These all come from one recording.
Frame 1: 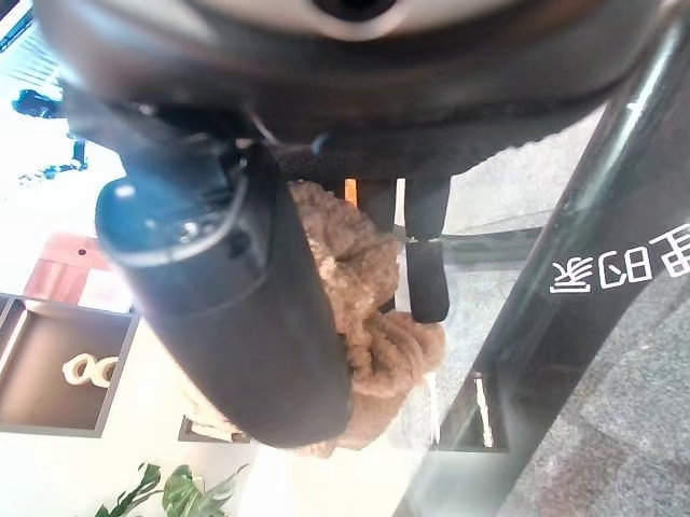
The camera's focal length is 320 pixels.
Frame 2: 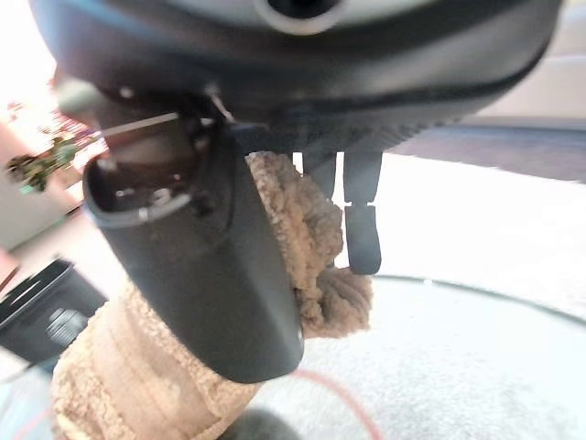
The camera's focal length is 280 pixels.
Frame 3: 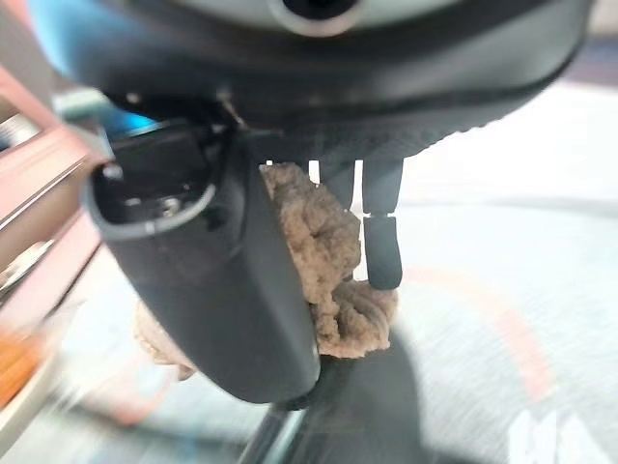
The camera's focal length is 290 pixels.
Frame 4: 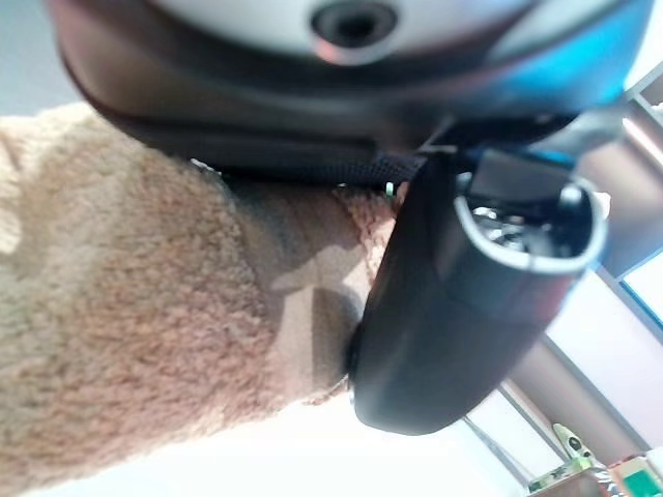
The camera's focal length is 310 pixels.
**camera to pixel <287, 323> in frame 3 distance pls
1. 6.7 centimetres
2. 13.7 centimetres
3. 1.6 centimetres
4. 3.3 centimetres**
1.

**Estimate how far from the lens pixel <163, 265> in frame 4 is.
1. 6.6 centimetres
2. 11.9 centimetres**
1.

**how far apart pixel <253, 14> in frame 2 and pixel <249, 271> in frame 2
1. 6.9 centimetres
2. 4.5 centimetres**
2.

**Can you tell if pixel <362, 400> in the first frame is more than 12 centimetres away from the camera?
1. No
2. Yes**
1.

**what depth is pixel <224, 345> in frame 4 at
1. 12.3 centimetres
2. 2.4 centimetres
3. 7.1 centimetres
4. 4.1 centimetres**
3.

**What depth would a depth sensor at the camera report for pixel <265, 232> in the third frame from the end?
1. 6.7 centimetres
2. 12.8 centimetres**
1.

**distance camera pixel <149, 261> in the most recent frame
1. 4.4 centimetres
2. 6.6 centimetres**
2.

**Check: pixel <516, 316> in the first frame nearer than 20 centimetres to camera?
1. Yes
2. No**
2.

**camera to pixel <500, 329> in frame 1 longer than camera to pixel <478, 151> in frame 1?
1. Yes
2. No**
1.

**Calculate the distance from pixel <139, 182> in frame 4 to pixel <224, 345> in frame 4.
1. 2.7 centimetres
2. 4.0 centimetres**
2.

